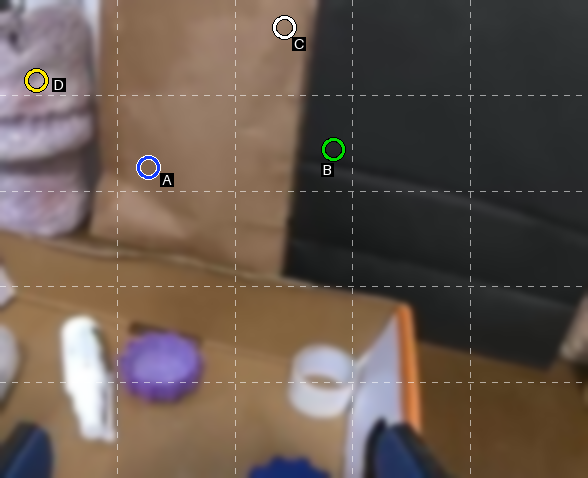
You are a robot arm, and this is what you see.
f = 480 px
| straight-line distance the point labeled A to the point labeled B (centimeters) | 18.4 |
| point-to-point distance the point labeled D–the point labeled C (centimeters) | 22.1 |
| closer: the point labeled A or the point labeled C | point labeled C |
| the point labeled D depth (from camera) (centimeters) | 36.9 |
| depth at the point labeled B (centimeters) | 34.7 |
